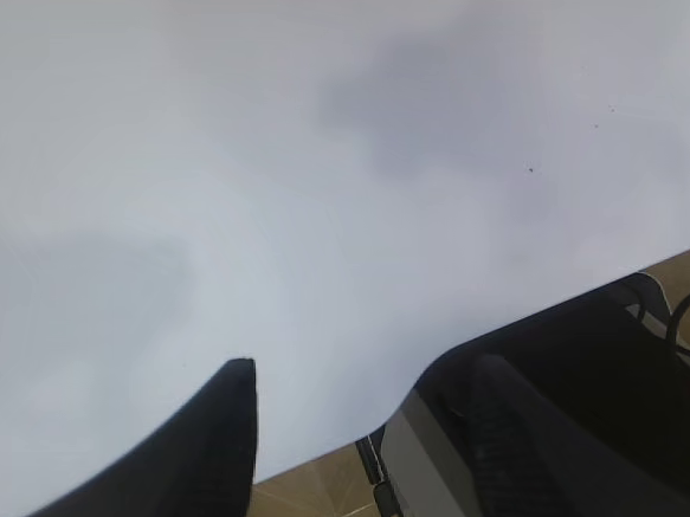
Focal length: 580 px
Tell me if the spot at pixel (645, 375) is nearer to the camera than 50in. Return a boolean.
True
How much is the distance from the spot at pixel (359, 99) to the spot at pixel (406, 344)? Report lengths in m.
0.127m.
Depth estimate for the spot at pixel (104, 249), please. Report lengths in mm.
289mm.
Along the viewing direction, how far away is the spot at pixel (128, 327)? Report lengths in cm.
29.0cm.
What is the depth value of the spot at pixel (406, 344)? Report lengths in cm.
29.8cm.
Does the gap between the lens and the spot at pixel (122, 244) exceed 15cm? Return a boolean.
True
